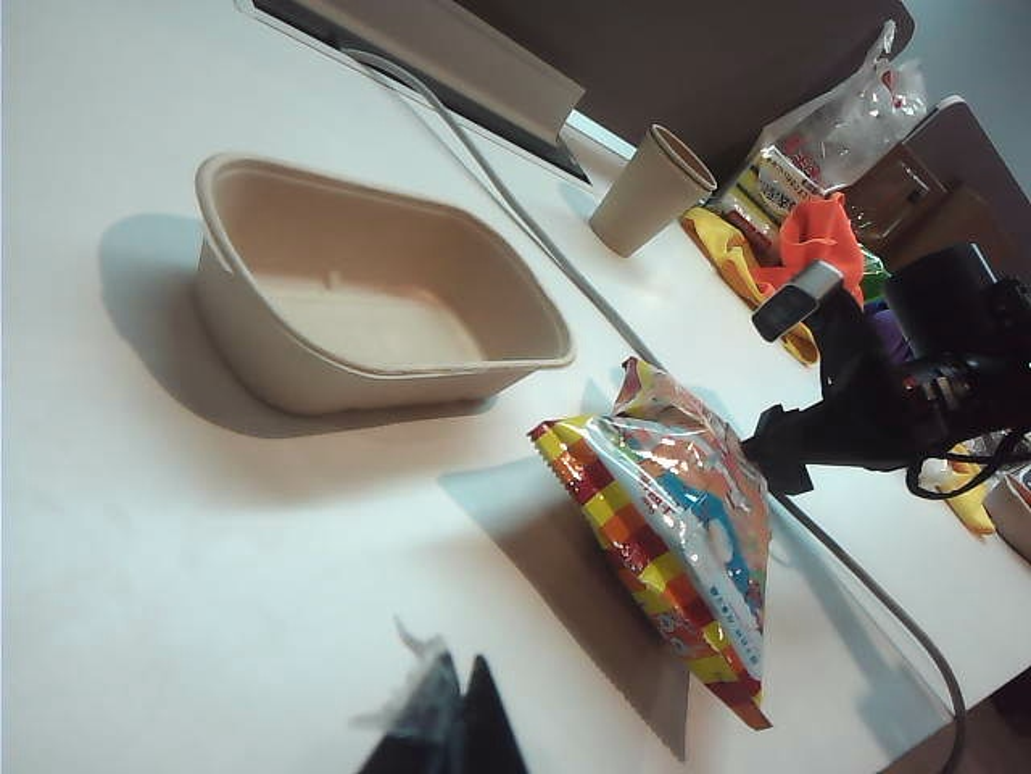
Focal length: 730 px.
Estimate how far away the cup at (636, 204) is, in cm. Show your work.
Real span ≈ 11.6 cm
Opposite edges: (602, 239), (690, 150)
Span in the image = √((690 − 602)² + (239 − 150)²) = 125 px
Distance from the camera = focal length × real span ÷ span in the image = 730 × 11.6 ÷ 125 = 67.7 cm
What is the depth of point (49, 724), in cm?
17.2
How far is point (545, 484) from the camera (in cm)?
36.6
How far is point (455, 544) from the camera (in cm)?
29.7
